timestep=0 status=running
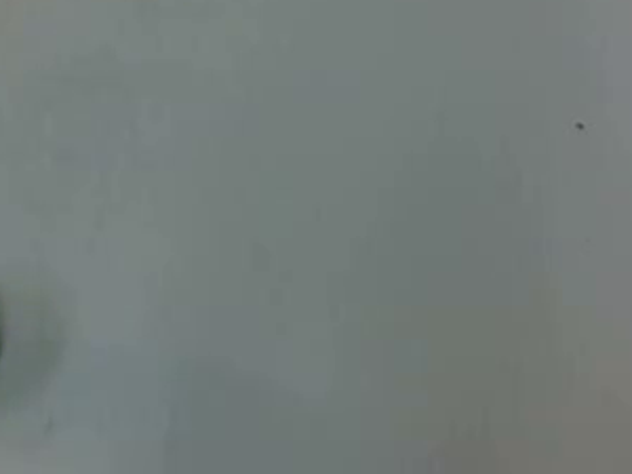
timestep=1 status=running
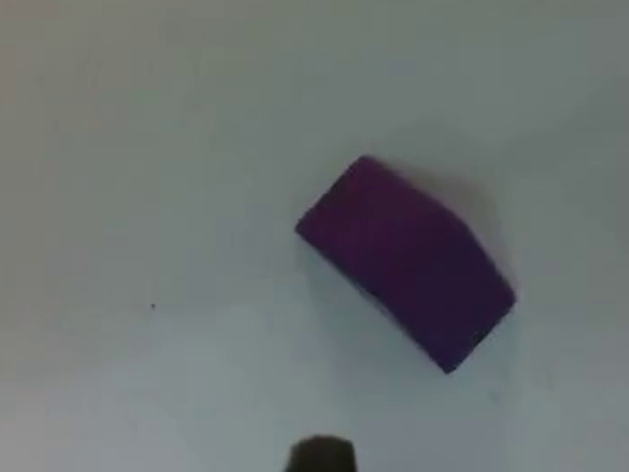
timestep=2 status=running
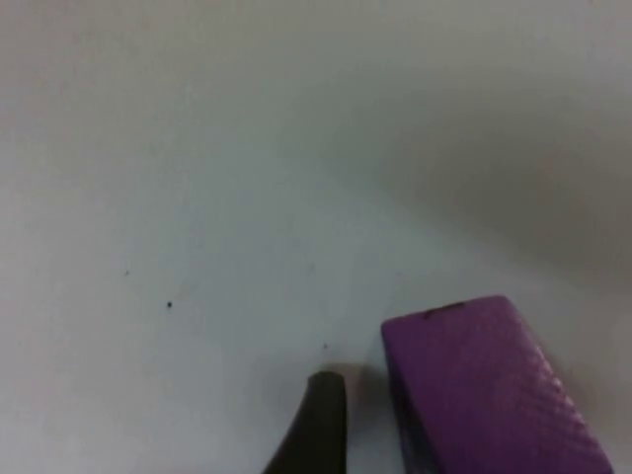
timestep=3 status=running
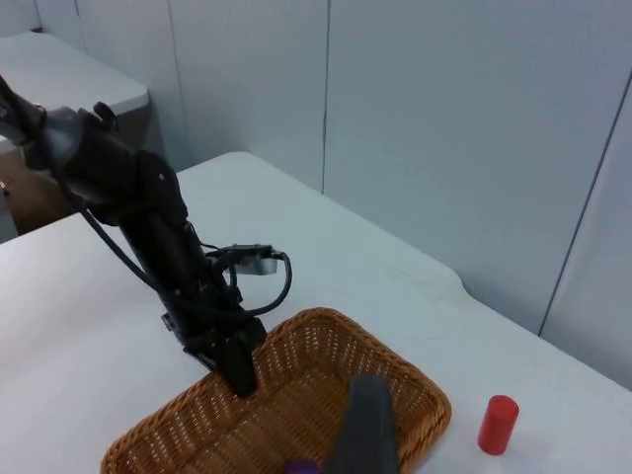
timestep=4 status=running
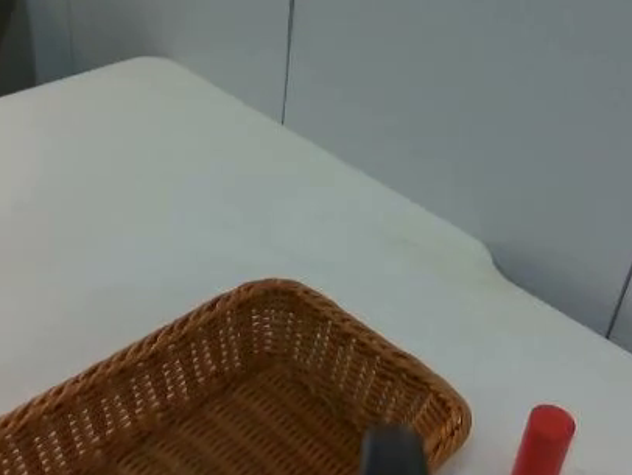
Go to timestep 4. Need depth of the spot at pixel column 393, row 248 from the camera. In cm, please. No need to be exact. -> Approximately 87 centimeters.
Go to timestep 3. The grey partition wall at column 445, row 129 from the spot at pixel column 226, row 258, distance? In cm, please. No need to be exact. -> About 35 centimeters, straight-line.
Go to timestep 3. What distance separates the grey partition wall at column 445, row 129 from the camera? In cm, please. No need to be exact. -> Roughly 79 centimeters.
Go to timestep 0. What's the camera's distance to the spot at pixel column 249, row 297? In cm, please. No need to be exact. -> Its depth is about 42 centimeters.
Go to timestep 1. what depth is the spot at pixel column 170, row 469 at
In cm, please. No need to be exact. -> It's 29 centimeters away.
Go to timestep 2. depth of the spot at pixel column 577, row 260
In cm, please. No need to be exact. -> The depth is 13 centimeters.
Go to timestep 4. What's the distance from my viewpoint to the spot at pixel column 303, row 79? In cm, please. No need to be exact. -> Roughly 100 centimeters from the viewpoint.
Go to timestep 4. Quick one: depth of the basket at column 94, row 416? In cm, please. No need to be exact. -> Roughly 61 centimeters.
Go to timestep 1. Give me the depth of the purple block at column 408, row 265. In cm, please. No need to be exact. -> 29 centimeters.
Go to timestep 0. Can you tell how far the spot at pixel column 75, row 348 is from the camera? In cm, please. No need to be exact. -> Roughly 41 centimeters from the viewpoint.
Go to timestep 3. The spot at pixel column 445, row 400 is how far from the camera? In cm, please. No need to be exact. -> 60 centimeters from the camera.
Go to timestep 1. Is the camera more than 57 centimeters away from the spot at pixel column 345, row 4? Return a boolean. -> False
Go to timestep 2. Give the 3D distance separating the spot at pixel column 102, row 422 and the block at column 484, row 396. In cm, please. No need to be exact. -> They're about 7 centimeters apart.
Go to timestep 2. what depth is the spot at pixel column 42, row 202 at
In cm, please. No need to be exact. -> It's roughly 11 centimeters from the lens.
